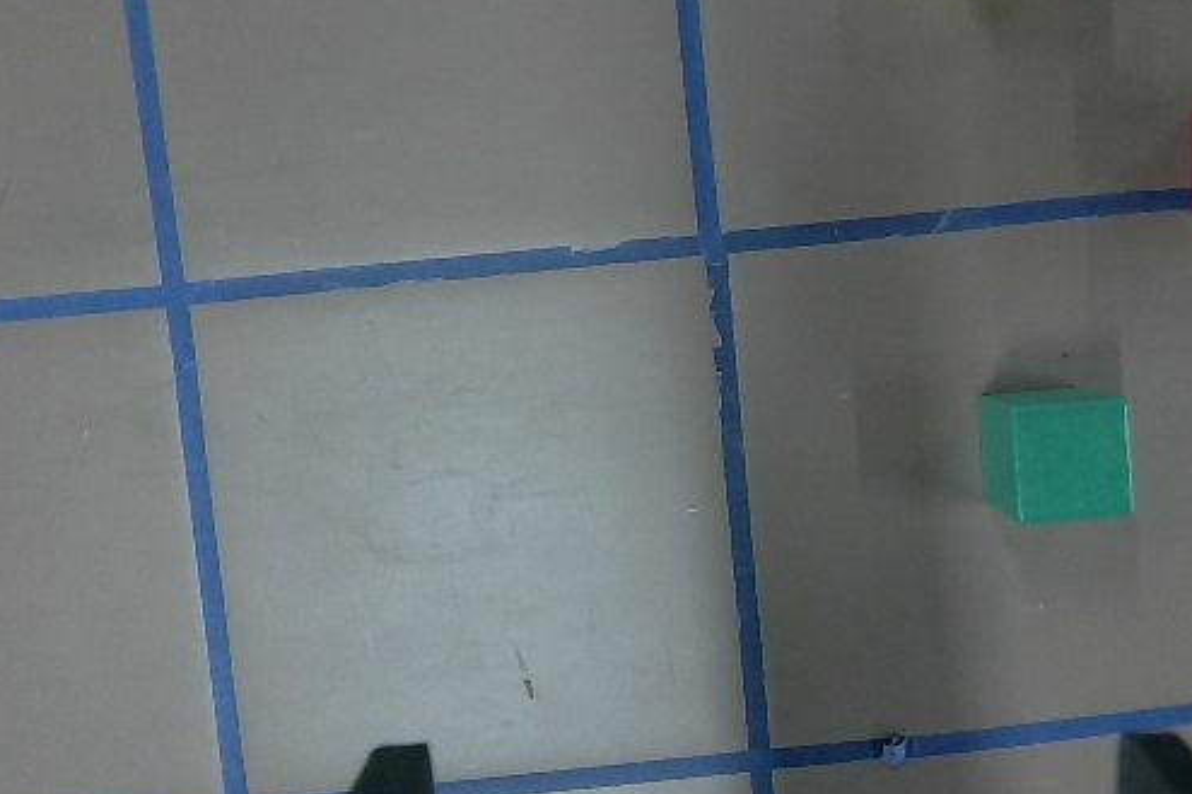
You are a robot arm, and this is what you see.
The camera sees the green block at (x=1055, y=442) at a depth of 45.5 centimetres.
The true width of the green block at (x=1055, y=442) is 6.0 centimetres.
